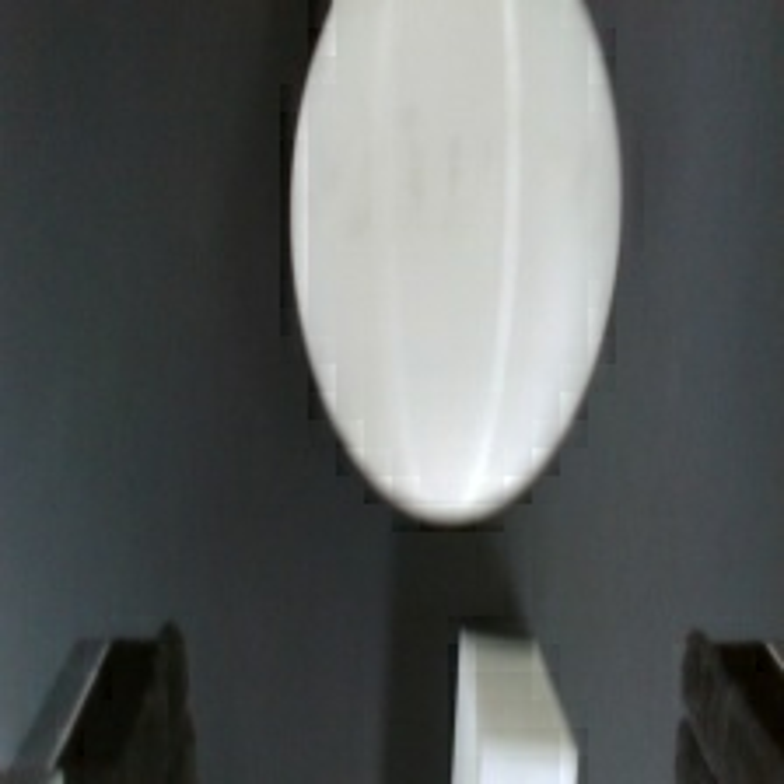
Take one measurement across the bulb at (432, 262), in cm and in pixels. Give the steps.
Actual size ≈ 5.5 cm
Opposite edges: (292, 262), (617, 262)
Size in the image = 617 − 292 = 325 px
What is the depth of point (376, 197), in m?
0.09
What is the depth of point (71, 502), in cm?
14.0
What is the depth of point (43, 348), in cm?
13.6
